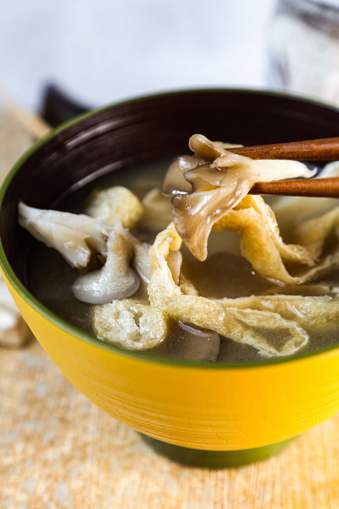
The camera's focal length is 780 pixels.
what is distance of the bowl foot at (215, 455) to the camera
Approx. 28.2 cm.
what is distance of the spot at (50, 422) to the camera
Approx. 30.3 cm.
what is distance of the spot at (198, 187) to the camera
Approx. 26.4 cm.
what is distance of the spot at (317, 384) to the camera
Approx. 23.7 cm.
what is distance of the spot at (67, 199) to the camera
Approx. 32.4 cm.
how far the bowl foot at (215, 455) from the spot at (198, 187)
Approx. 9.8 cm.
